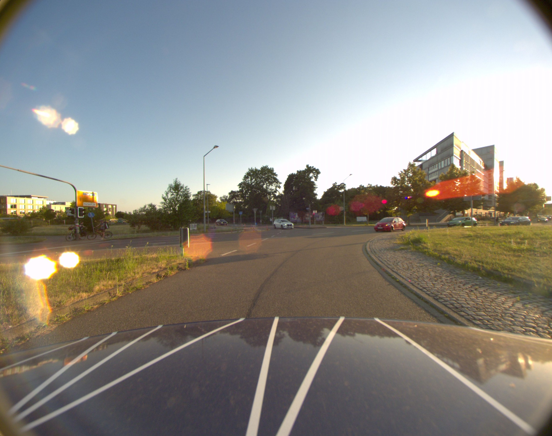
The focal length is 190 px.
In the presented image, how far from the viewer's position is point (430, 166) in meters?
77.9

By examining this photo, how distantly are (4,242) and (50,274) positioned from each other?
68.4 feet

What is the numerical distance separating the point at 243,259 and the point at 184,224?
25590 millimetres

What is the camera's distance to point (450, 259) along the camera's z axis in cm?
624

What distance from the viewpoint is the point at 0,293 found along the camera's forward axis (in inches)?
159

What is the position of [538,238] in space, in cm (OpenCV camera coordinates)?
(1283, 89, 950)

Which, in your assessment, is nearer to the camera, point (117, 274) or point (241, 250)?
point (117, 274)

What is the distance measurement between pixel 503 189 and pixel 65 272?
9315 cm

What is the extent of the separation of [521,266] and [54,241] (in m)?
30.4

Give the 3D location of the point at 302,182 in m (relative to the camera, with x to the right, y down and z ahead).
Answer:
(6.55, -9.85, 50.36)

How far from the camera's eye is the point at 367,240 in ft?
43.2

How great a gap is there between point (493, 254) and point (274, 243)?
31.7 feet

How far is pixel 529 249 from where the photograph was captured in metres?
7.18

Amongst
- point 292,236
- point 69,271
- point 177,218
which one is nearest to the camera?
point 69,271

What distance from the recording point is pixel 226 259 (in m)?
8.18

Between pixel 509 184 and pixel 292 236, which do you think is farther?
pixel 509 184

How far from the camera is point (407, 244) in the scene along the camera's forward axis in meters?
9.62

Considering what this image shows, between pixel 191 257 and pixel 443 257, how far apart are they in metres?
9.09

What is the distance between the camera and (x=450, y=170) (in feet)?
134

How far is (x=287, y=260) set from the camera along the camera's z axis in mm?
7602

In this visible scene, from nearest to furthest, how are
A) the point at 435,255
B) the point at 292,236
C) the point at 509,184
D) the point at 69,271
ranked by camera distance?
the point at 69,271 < the point at 435,255 < the point at 292,236 < the point at 509,184

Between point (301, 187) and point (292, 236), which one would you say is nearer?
point (292, 236)

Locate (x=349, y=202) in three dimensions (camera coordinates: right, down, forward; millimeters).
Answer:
(25419, -6111, 68217)
